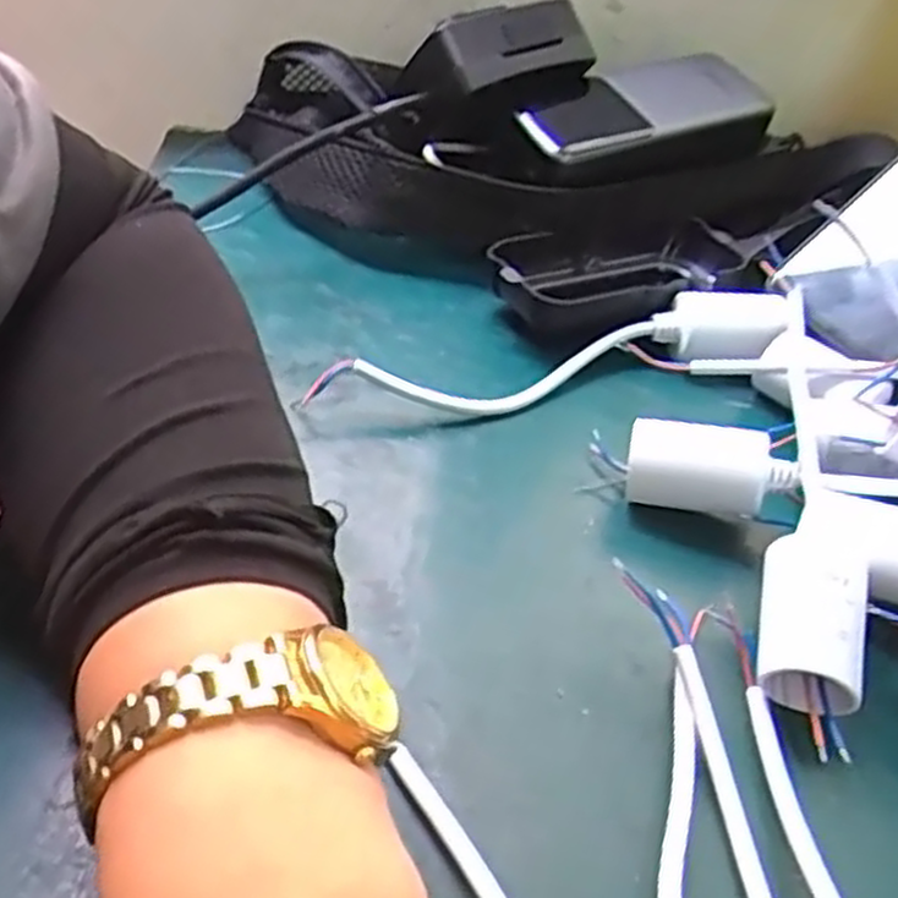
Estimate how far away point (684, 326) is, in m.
0.34
